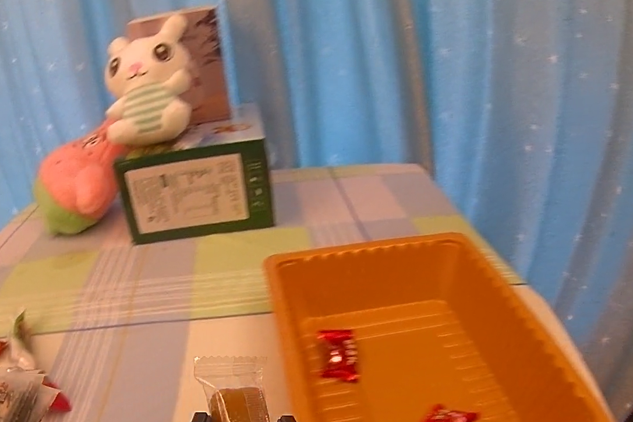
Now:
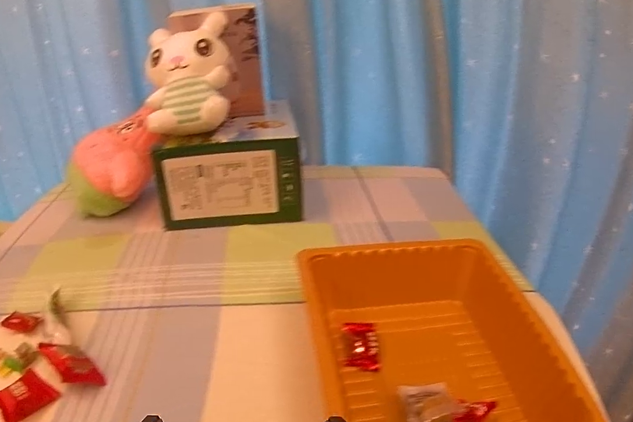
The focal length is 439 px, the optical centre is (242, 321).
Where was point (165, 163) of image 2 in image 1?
[128, 175]
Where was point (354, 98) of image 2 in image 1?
[326, 97]
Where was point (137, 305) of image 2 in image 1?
[103, 324]
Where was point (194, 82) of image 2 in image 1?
[153, 89]
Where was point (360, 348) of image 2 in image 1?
[336, 357]
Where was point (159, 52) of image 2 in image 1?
[117, 61]
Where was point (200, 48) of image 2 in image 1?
[158, 53]
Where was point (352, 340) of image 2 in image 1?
[328, 349]
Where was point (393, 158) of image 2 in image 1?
[370, 156]
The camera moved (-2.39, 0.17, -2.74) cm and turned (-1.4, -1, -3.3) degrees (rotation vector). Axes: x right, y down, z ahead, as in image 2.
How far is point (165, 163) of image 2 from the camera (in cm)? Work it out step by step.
In image 1: (128, 175)
Lens distortion: too large to triangulate
Estimated depth ~ 56.6 cm
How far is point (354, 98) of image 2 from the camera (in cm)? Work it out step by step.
In image 1: (326, 97)
Lens distortion: too large to triangulate
Estimated depth ~ 79.8 cm
